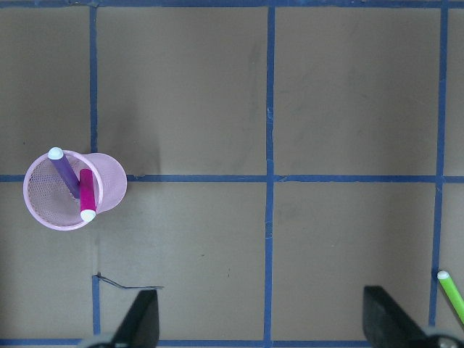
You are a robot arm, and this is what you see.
The approach depth from the fingertips to the pink pen is about 22 cm.
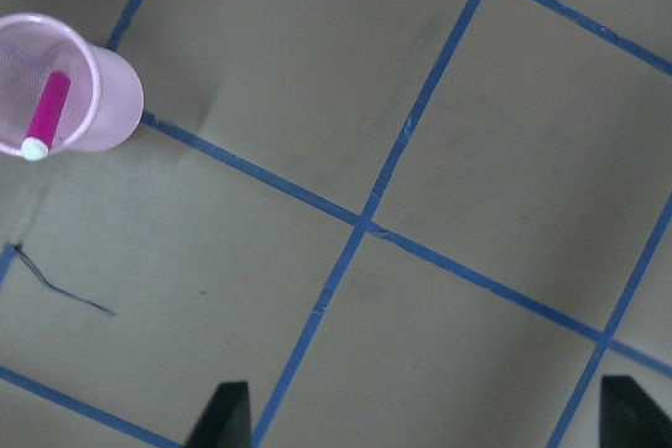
The approach depth from the fingertips to the pink pen is about 21 cm.
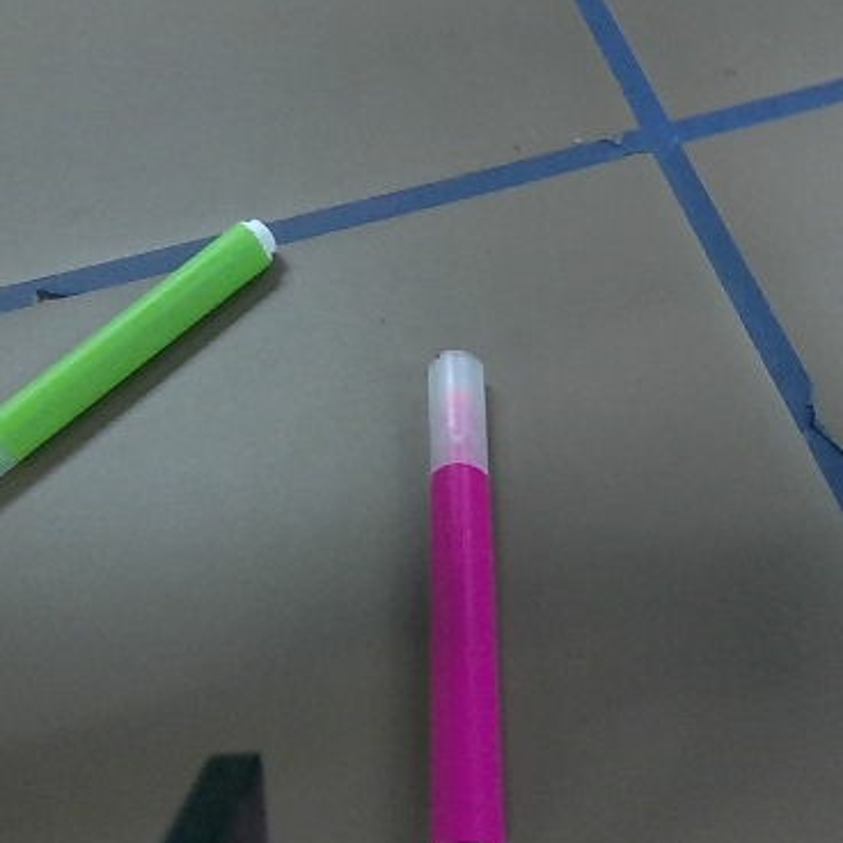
The approach depth from the fingertips to the pink pen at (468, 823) is about 7 cm.
